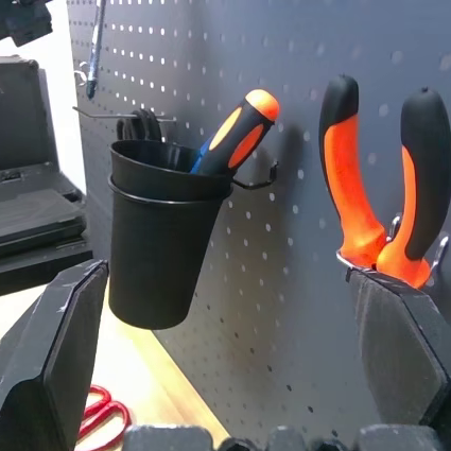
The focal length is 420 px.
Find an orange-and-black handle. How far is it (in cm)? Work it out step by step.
Position in the image: (227, 149)
Endpoints: (221, 125), (252, 151)
Span in the image = sqrt((252 - 221)**2 + (151 - 125)**2) = 40 px
Actual span ~ 2.4 cm
Depth = focal length * actual span / span in the image = 420 * 2.4 / 40 = 25.2 cm
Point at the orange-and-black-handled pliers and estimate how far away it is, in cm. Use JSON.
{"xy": [397, 257], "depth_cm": 17.5}
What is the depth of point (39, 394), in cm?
8.2
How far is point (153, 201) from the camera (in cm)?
24.7
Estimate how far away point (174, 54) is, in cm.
36.9
